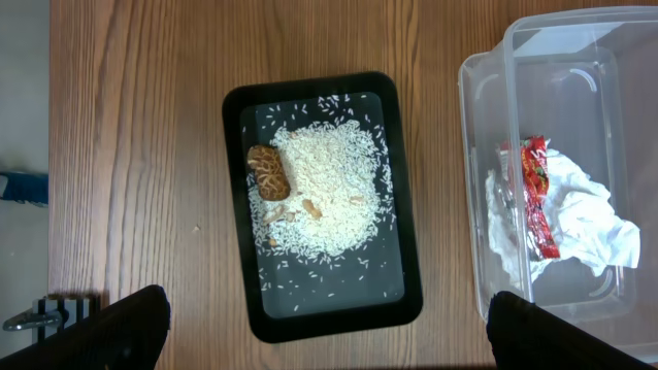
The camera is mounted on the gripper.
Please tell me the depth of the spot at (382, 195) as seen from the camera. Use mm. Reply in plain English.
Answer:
Along the camera's viewing axis, the spot at (382, 195) is 396 millimeters out.
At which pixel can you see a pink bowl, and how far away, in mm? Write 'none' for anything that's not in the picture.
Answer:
none
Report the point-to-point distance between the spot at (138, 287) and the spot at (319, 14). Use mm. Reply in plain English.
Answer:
The distance separating the spot at (138, 287) and the spot at (319, 14) is roughly 381 millimeters.
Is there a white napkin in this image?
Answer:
Yes
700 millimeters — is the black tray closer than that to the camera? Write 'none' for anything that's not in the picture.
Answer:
Yes
